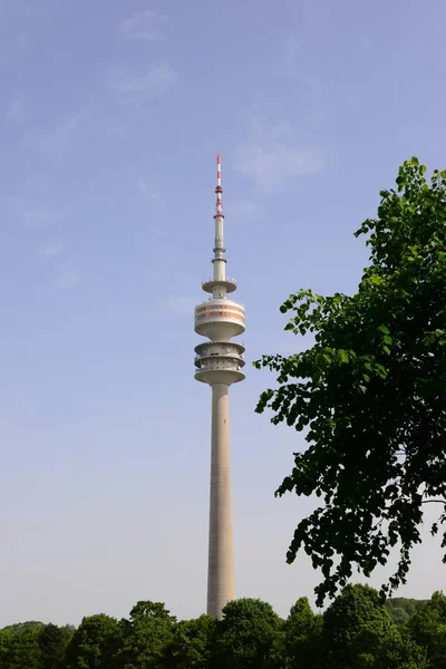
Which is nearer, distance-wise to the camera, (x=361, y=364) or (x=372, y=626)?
(x=361, y=364)

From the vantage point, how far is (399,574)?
22.4 m

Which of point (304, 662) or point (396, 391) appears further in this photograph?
point (304, 662)

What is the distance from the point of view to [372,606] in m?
62.3

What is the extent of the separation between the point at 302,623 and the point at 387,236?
50578 mm

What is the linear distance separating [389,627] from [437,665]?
15.5 feet

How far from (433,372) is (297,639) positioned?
5024 cm

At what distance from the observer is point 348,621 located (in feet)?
199

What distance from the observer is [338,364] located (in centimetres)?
1895

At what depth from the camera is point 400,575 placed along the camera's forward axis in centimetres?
2236

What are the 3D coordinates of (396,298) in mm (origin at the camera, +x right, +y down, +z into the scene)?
(4025, -841, 19531)

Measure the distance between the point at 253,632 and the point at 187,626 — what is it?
9.26 metres

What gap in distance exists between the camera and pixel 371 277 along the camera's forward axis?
20.9m

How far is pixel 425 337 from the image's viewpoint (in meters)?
19.5

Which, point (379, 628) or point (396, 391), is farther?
point (379, 628)

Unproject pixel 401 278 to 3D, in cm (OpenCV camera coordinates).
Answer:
(417, -131, 1961)

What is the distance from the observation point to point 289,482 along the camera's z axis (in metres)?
19.6

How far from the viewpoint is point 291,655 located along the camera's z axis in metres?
64.1

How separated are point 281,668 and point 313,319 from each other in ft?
166

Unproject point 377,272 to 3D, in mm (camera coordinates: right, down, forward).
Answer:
(4170, -1671, 22719)

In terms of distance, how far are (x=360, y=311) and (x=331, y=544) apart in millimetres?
5519
